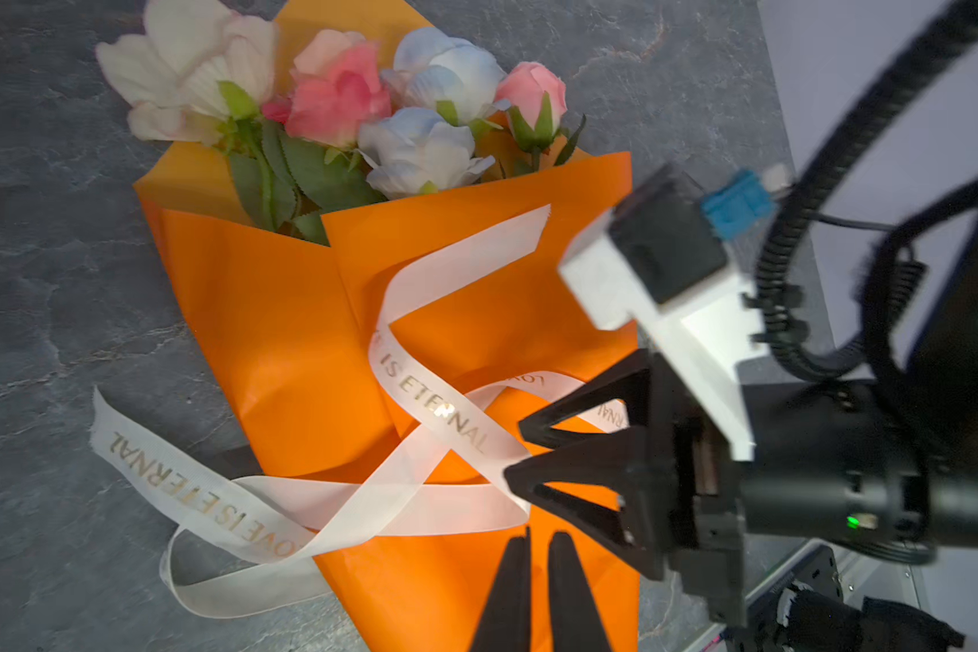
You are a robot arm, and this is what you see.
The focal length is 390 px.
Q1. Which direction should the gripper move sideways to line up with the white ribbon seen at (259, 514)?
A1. left

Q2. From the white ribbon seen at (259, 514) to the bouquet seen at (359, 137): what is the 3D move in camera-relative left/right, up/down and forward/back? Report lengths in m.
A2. right by 0.040 m, then up by 0.203 m, then forward by 0.030 m

